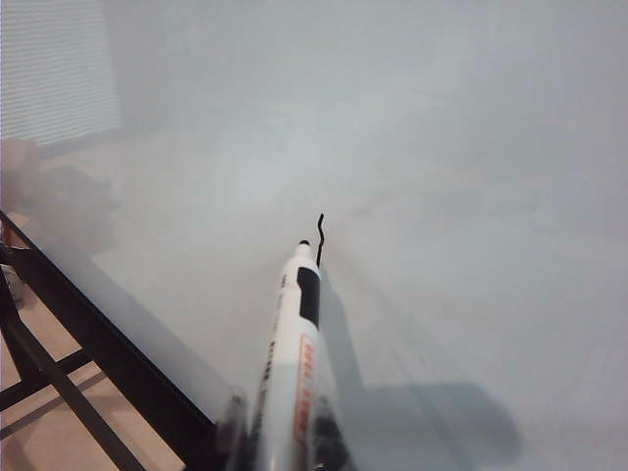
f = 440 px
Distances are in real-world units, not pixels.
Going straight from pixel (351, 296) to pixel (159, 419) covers 28.1cm.
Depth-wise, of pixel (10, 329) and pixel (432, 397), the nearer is pixel (432, 397).
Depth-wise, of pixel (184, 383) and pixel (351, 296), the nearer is pixel (351, 296).
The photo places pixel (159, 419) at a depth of 39.5cm.
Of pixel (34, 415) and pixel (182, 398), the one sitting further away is pixel (34, 415).
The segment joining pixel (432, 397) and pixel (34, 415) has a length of 128.2cm.
